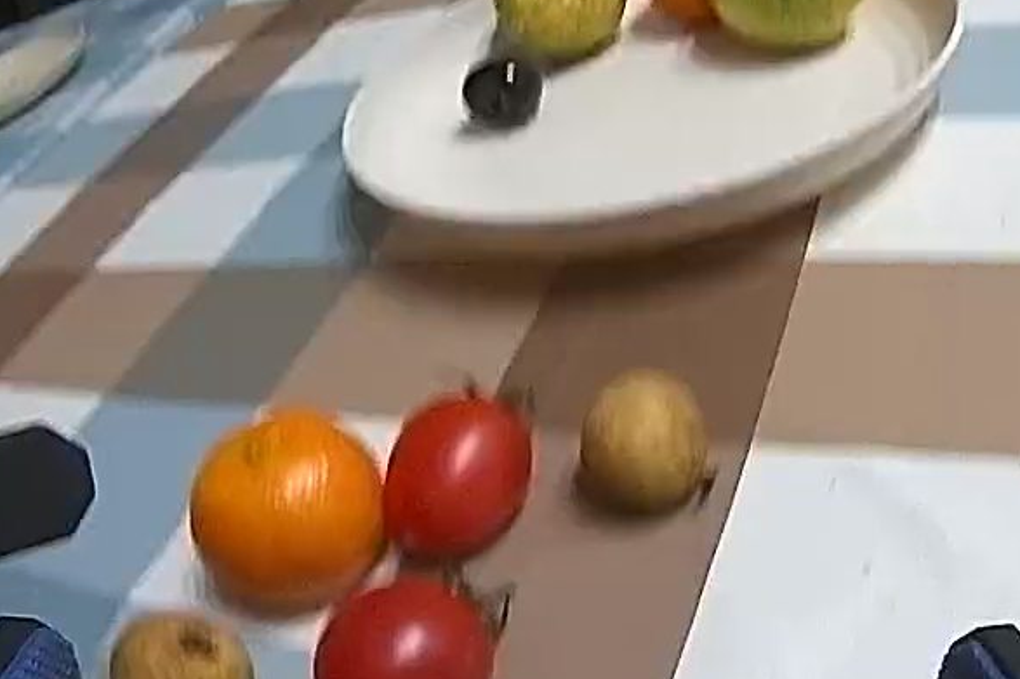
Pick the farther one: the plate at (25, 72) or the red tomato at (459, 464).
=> The plate.
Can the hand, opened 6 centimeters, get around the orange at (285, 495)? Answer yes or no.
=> Yes.
